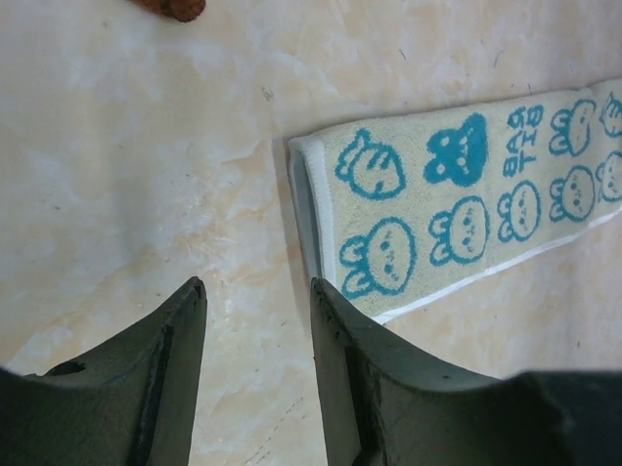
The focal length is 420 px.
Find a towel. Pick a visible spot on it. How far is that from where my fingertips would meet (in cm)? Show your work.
Where the fingertips would meet: pixel (257, 289), depth ~ 14.9 cm
Towel: pixel (444, 192), depth ~ 28.7 cm
Forward = object depth - fingertip depth = 28.7 - 14.9 = 13.8 cm
Right of the fingertips ~ 12.8 cm
Down from the fingertips ~ -4.8 cm
Straight-line distance = sqrt(forward**2 + right**2 + down**2) = sqrt(13.8**2 + 12.8**2 + (-4.8)**2) = 19.4 cm
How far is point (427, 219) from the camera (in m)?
0.282
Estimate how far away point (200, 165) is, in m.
0.206
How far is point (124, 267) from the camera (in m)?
0.192
